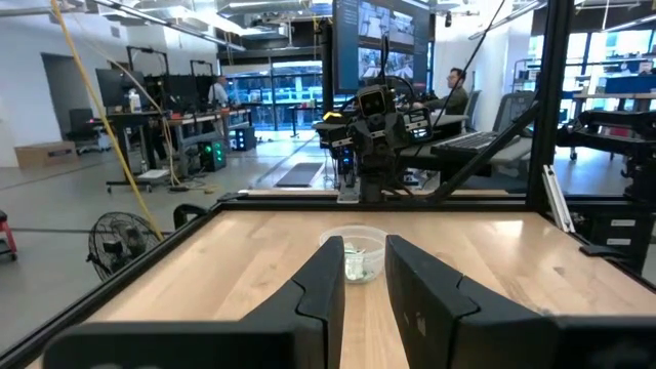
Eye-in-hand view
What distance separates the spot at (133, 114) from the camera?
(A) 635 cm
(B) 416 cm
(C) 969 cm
(B) 416 cm
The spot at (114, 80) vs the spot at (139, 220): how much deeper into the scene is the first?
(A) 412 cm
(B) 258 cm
(B) 258 cm
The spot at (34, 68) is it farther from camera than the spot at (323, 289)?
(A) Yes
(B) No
(A) Yes
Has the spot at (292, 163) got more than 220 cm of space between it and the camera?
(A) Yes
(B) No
(A) Yes
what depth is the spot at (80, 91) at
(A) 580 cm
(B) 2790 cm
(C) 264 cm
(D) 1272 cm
(A) 580 cm
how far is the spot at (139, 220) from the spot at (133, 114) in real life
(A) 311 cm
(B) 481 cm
(A) 311 cm
